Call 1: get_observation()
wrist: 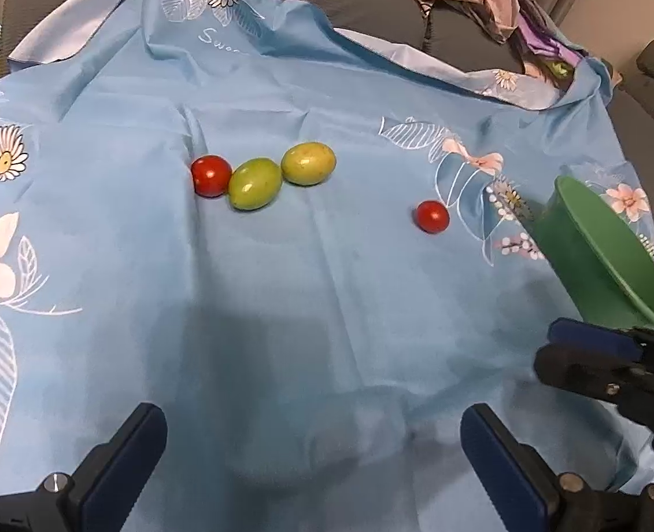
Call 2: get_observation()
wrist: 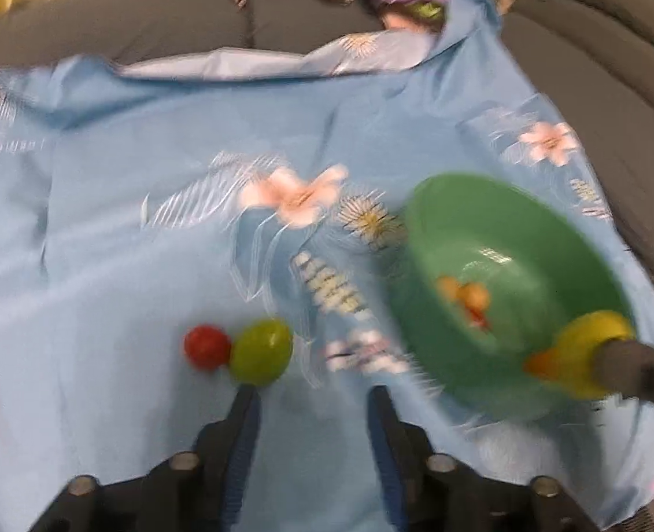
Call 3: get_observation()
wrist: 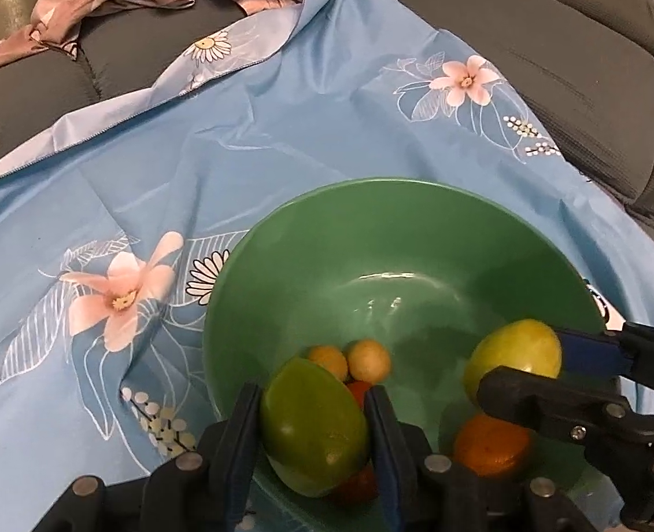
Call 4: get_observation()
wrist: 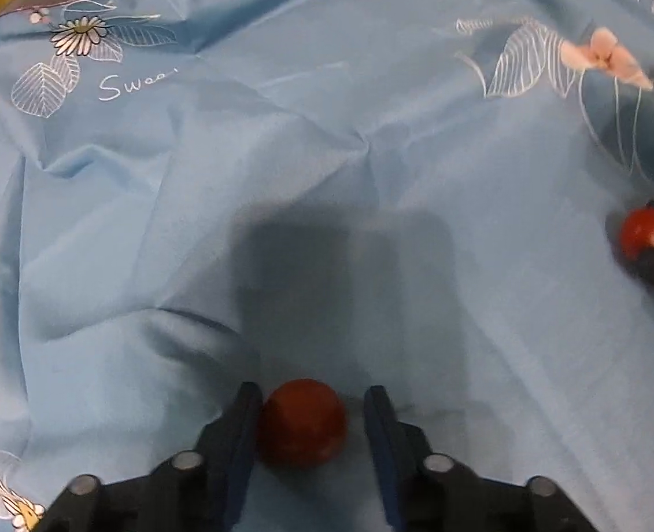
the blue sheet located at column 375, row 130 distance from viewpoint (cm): 15
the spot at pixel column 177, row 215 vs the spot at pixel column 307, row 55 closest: spot at pixel column 177, row 215
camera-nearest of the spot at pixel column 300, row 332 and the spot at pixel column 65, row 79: spot at pixel column 300, row 332
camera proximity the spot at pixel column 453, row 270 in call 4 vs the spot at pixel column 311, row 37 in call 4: spot at pixel column 453, row 270 in call 4
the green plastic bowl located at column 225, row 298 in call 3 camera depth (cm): 16
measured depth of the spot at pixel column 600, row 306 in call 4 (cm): 12
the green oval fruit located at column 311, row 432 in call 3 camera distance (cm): 9
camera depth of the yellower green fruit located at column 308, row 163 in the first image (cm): 26
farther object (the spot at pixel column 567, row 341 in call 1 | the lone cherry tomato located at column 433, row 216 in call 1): lone cherry tomato located at column 433, row 216 in call 1
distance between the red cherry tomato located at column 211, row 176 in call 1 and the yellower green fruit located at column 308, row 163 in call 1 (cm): 8
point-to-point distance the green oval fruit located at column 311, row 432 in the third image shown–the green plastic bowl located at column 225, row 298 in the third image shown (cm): 8
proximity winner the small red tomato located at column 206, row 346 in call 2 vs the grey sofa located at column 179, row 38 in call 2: small red tomato
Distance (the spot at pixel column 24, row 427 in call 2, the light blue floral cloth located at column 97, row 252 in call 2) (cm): 14
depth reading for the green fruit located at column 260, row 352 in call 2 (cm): 18
